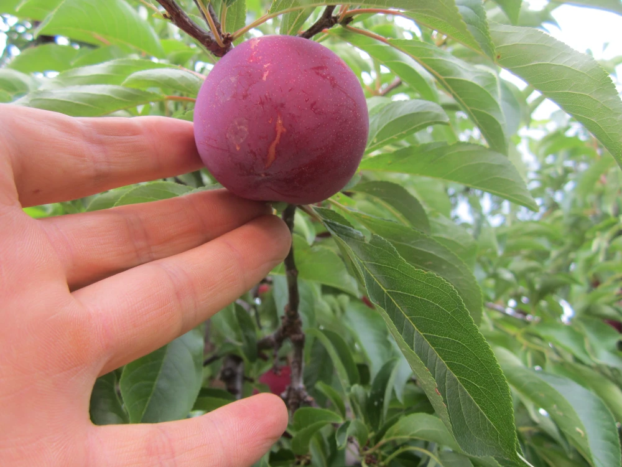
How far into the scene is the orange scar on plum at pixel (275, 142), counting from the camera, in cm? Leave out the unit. 17.6
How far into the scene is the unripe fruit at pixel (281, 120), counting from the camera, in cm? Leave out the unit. 17.4
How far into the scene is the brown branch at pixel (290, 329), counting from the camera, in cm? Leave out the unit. 26.6
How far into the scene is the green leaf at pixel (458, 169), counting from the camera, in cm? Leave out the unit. 23.8
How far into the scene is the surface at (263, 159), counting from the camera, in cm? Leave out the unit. 17.9
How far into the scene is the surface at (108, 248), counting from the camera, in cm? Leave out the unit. 20.7
